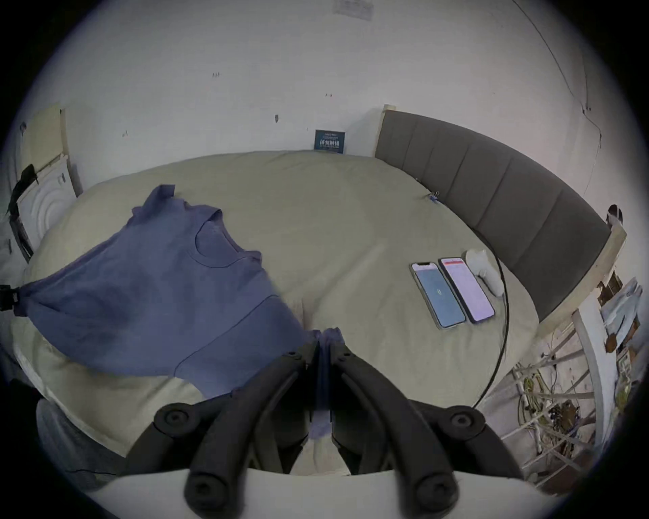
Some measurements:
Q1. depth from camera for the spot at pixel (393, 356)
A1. 22.8 centimetres from the camera.

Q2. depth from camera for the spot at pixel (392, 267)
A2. 34.2 centimetres from the camera.

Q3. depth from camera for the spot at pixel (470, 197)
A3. 45.1 centimetres from the camera.

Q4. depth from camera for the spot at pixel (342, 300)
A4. 28.1 centimetres from the camera.

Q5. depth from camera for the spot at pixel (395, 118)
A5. 75.9 centimetres from the camera.

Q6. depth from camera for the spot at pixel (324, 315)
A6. 26.0 centimetres from the camera.

